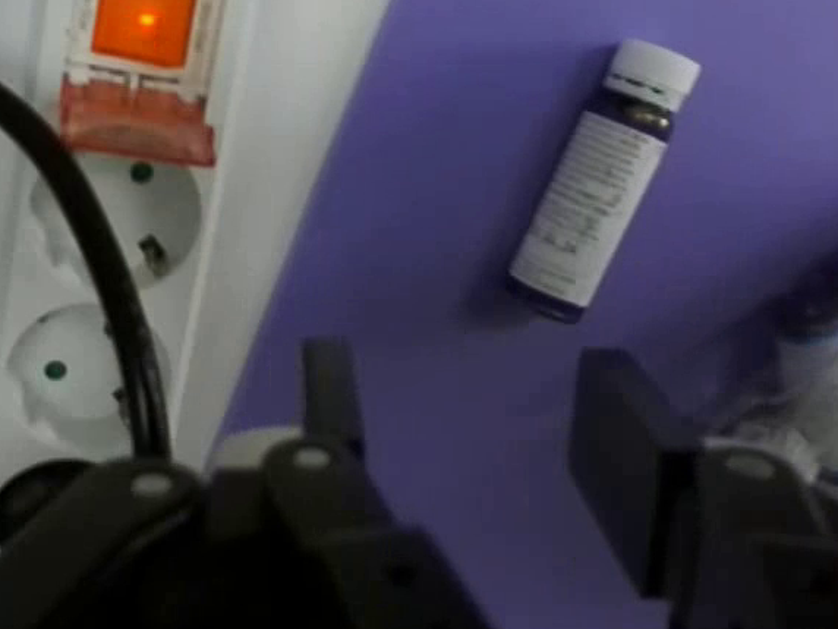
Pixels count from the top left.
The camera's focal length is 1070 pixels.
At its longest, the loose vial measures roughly 7.6 centimeters.
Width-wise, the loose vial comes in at 2.5 centimeters.
